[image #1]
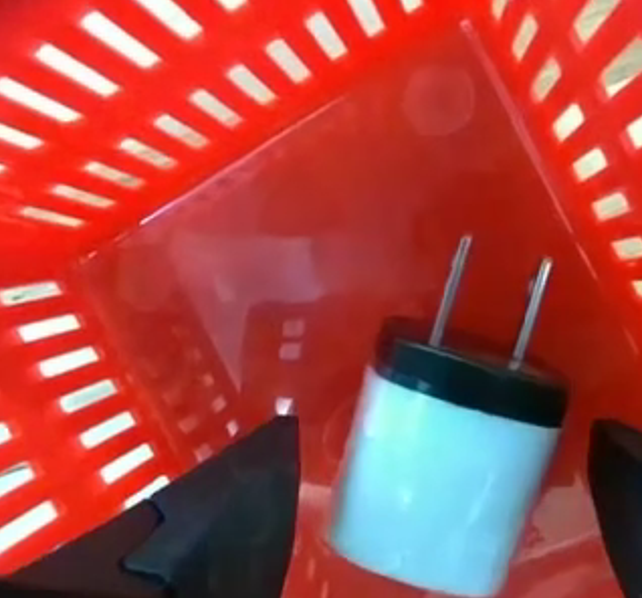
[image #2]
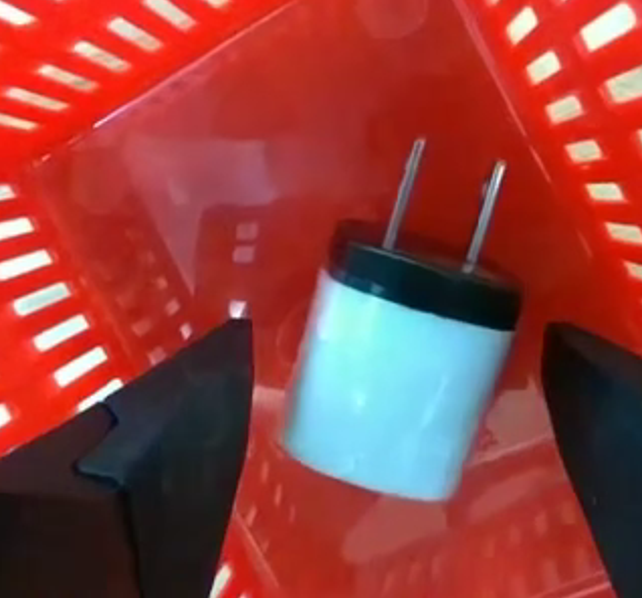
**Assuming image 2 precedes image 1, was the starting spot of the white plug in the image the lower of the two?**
no

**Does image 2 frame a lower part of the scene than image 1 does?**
yes

